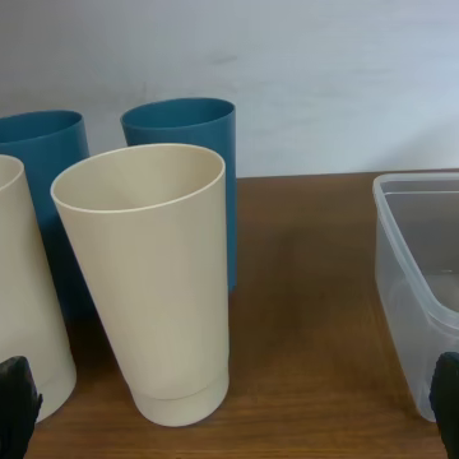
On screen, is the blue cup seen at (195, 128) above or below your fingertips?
above

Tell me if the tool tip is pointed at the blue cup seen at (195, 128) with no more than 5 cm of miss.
yes

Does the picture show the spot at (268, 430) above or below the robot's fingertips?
below

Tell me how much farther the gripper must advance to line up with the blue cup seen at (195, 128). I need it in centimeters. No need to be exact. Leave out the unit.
22

